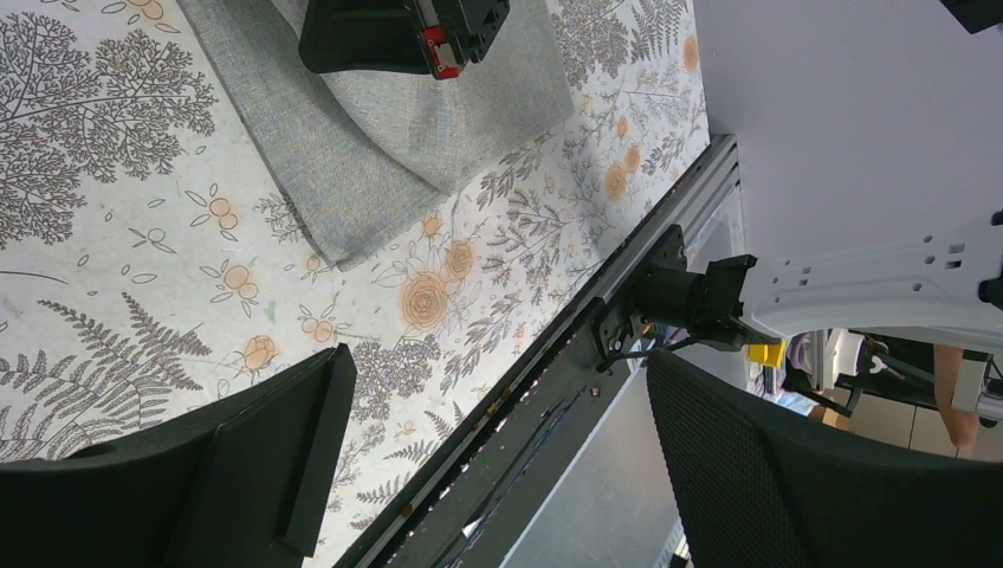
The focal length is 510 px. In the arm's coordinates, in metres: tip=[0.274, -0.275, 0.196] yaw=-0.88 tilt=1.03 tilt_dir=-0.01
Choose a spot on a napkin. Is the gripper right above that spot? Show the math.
Napkin: at (392, 131)
Spot straight below the gripper: (249, 286)
Error right in the image ≈ 0.073 m
Error up in the image ≈ 0.085 m
Image right, in the arm's axes = (cos(yaw), sin(yaw)) = (cos(-0.88), sin(-0.88)) = (0.637, -0.771)
Image up, in the arm's axes = (-sin(yaw), cos(yaw)) = (0.771, 0.637)
Move = error right × image right + error up × image up = 0.073 × (0.637, -0.771) + 0.085 × (0.771, 0.637) = (0.112, -0.002) m
Target = tip + move = (0.274, -0.275) + (0.112, -0.002) = (0.386, -0.277) m
Length of the move = √(0.112² + (-0.002)²) = 0.112 m
Lined up (within 0.02 m)? 0.112 ≥ 0.02, so no
